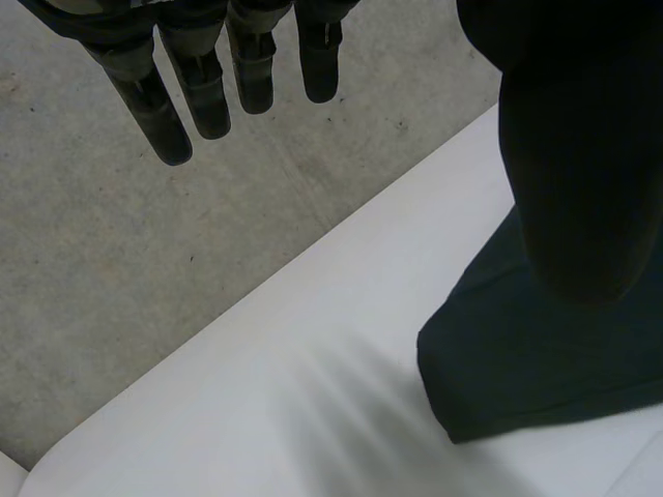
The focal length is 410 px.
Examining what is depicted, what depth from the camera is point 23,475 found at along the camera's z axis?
550 millimetres

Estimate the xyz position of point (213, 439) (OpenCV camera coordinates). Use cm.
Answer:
(-11.5, 18.2, 39.2)

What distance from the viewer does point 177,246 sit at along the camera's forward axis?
1.990 feet

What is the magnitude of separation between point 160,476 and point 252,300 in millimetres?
274

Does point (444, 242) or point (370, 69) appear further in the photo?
point (370, 69)

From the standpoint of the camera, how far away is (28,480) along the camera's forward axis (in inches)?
21.00

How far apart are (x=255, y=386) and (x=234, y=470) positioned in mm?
94

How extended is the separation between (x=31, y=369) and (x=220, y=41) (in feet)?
1.748

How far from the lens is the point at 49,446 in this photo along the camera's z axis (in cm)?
58.0

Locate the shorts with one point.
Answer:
(518, 362)

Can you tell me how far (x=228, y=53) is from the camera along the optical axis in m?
0.589

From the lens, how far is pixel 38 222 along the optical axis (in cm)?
53.5

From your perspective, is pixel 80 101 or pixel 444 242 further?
pixel 80 101

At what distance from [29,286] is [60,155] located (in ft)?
0.593

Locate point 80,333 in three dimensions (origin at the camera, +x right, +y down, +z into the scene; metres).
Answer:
(-0.359, 0.117, 0.575)

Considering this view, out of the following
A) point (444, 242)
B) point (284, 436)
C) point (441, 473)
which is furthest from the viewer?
point (444, 242)

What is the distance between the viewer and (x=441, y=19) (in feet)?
2.343

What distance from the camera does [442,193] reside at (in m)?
0.555
